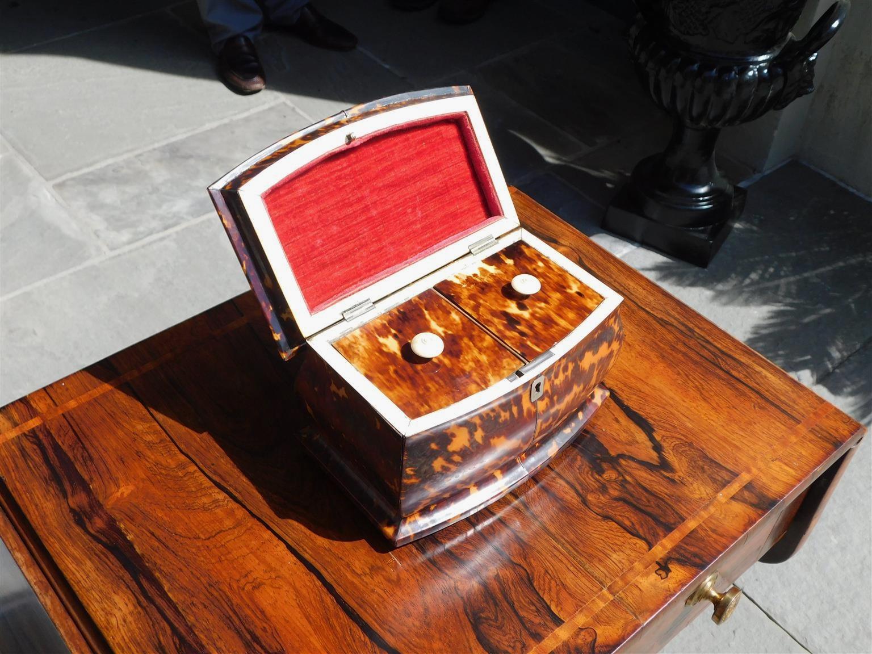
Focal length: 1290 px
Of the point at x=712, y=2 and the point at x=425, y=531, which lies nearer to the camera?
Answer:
the point at x=425, y=531
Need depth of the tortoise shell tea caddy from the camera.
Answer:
about 79.6 centimetres
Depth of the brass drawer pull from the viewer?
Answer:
about 80.8 centimetres
